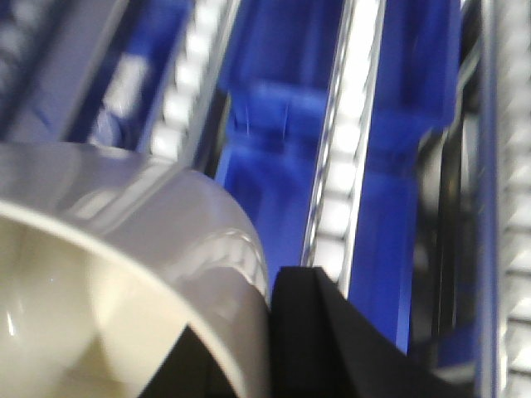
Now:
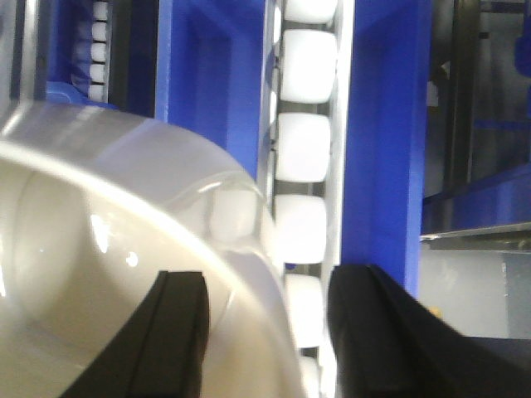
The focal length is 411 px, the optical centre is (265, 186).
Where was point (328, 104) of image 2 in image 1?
[343, 235]
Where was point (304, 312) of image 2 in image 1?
hidden
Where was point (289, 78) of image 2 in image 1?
[323, 218]
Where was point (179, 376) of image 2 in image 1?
on the gripper
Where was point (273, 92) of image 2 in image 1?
[313, 225]
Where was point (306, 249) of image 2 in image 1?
hidden
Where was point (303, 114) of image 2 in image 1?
[330, 240]
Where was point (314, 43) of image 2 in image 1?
[339, 201]
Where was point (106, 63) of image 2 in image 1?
hidden
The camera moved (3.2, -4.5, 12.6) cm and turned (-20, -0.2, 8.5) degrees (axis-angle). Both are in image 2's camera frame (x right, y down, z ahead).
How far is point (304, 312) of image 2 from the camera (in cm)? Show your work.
Match in image 1: hidden, so can't triangulate
Depth by eye ≈ 18.9 cm
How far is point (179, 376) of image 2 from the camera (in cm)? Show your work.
Match in image 1: it moves with the camera, so can't triangulate
Depth by eye ≈ 7.3 cm
